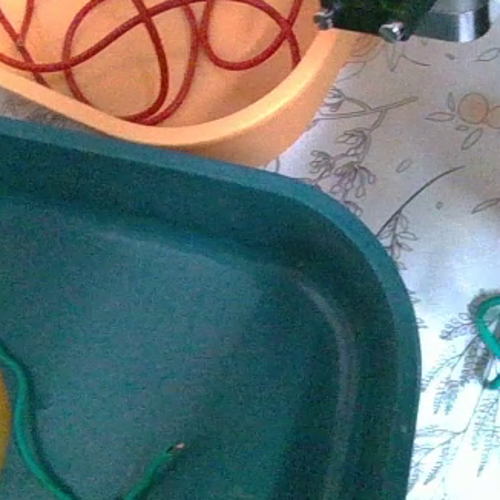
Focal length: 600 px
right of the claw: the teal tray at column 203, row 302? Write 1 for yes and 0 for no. 0
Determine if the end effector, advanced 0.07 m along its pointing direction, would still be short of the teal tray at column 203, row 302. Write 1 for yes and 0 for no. 1
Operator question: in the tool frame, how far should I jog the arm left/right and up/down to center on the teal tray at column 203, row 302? 0.023 m left; 0.066 m down
